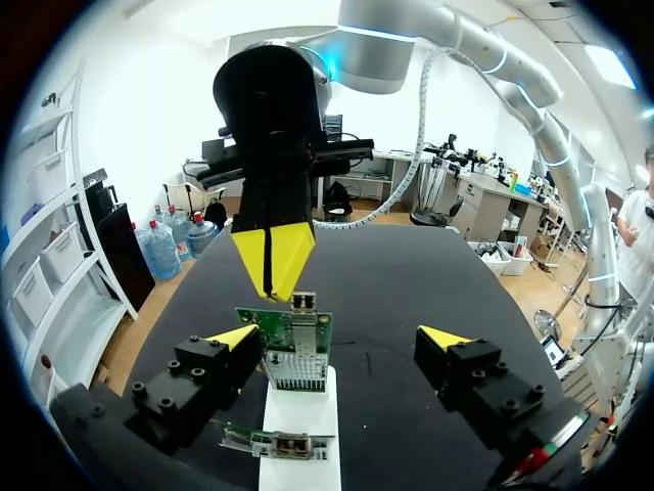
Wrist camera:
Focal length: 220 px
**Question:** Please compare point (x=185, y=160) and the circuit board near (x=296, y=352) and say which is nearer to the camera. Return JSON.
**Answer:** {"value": "circuit board near (x=296, y=352)"}

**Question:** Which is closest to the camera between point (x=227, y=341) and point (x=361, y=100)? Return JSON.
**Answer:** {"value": "point (x=227, y=341)"}

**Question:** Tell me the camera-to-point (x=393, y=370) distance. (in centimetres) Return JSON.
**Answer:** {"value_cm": 24.0}

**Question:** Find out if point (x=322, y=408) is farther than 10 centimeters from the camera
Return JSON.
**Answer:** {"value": true}

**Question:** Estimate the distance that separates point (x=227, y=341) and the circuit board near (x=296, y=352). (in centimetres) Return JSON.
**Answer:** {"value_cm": 8.2}

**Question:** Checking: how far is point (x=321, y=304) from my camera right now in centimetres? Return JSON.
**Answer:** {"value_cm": 33.8}

